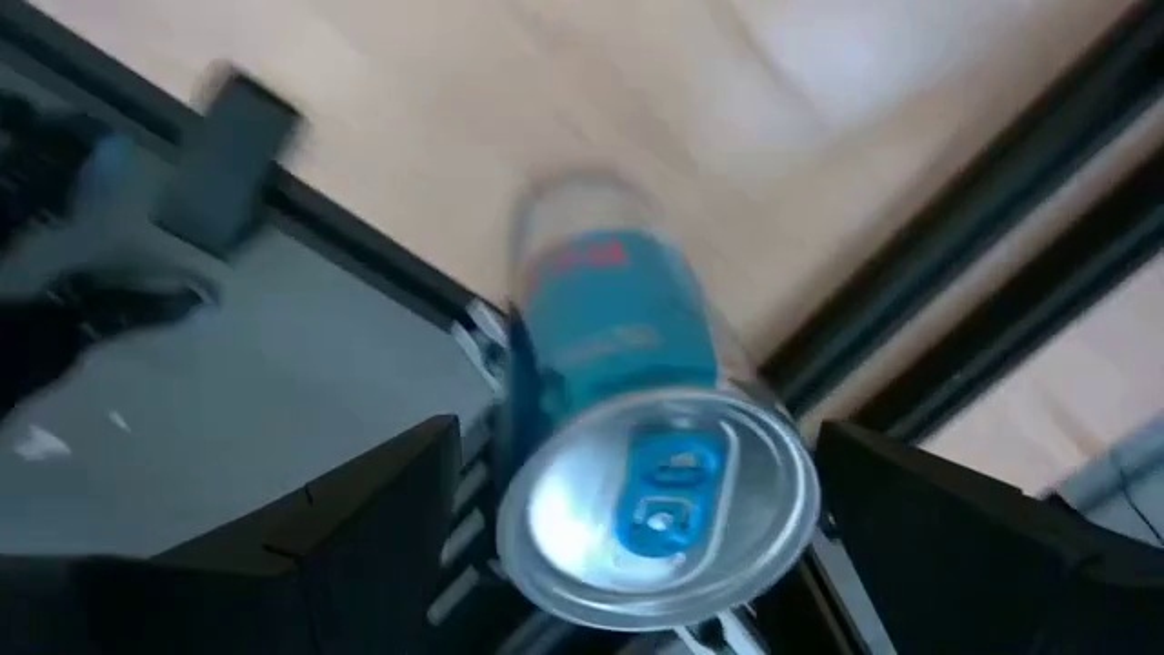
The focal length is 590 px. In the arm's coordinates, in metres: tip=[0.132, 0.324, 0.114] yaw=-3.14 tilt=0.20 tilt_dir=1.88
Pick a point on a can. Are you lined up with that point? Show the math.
Can: pixel (661, 503)
Going straight down, the gripper lands at: (639, 431)
Error right in the image ≈ 0.002 m
Error up in the image ≈ -0.002 m
Image right, in the arm's axes = (cos(yaw), sin(yaw)) = (cos(-3.14), sin(-3.14)) = (-1.000, -0.002)
Image up, in the arm's axes = (-sin(yaw), cos(yaw)) = (0.002, -1.000)
Move = error right * image right + error up * image up = 0.002 * (-1.000, -0.002) + (-0.002) * (0.002, -1.000) = (-0.002, 0.002) m
Goal = tip + move = (0.132, 0.324) + (-0.002, 0.002) = (0.130, 0.326) m
Distance to move = sqrt((-0.002)^2 + 0.002^2) = 0.003 m
Lined up (within 0.02 m)? 0.003 < 0.02, so yes
